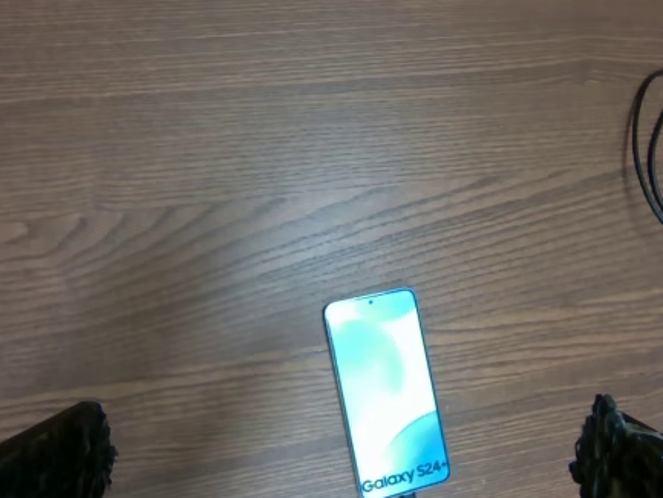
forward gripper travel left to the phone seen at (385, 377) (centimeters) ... 23.9
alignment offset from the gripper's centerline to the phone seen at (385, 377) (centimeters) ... right: 2.5, then down: 18.7
